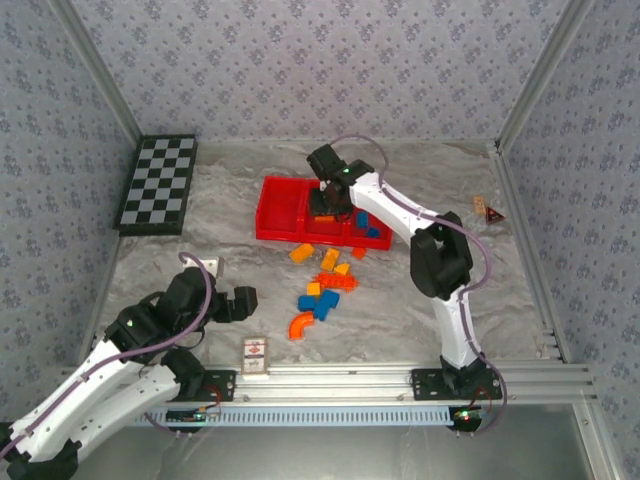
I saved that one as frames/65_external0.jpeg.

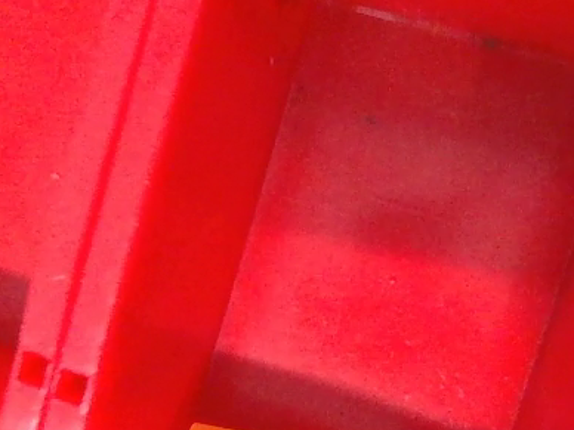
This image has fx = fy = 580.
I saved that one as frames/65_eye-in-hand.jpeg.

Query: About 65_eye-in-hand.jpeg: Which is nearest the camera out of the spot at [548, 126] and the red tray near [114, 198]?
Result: red tray near [114, 198]
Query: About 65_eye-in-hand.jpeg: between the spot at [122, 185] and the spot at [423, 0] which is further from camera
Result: spot at [423, 0]
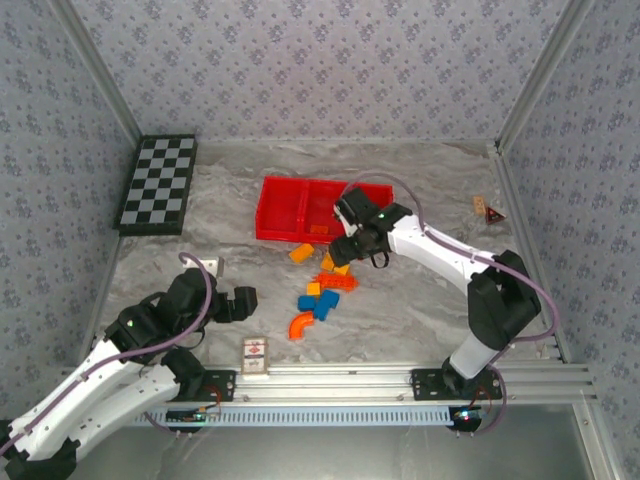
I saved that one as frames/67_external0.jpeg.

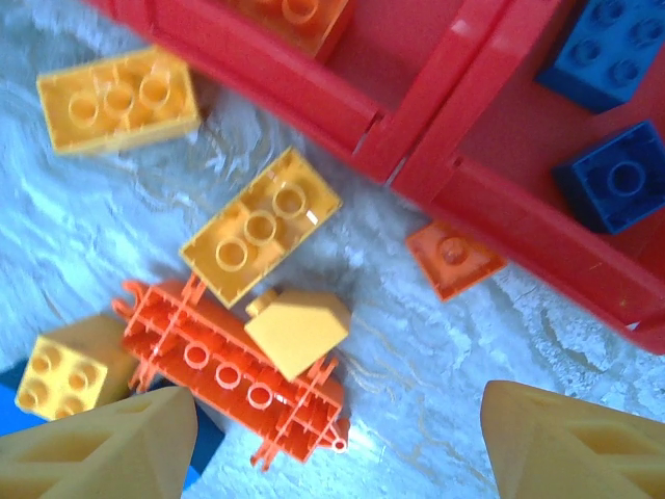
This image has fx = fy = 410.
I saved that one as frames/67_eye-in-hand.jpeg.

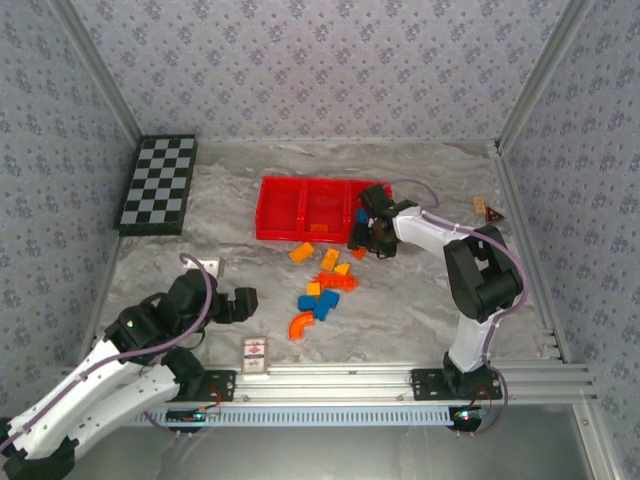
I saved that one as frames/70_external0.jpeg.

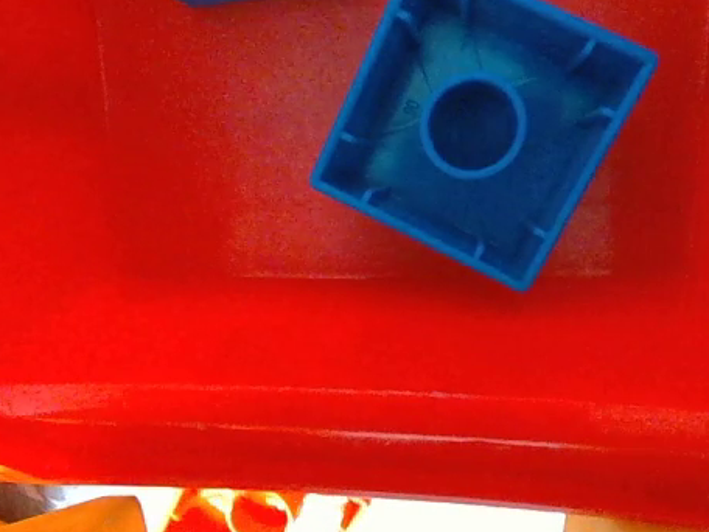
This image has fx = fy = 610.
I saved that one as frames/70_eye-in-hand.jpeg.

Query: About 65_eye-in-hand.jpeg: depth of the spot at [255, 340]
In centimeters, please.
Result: 18.8
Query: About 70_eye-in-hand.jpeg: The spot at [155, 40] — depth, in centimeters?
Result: 11.0
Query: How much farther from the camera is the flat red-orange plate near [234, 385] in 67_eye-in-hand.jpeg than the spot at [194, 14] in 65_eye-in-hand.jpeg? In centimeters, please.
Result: 5.4
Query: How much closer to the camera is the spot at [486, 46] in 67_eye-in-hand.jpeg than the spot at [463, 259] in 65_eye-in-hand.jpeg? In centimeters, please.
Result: 7.4
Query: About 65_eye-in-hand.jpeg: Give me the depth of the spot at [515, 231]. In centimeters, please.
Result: 17.2
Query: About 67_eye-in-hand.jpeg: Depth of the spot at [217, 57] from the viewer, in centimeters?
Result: 14.9
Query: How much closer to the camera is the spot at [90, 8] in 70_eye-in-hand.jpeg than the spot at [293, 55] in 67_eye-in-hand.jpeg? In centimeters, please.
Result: 2.6
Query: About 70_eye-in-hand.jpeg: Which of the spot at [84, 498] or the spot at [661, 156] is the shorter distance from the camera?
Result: spot at [661, 156]
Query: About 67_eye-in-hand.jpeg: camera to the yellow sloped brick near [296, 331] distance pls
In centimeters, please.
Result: 15.9
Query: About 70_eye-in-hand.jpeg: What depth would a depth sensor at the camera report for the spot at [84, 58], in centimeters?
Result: 10.9
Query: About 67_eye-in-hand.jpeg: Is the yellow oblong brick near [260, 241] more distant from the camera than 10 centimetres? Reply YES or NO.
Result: YES
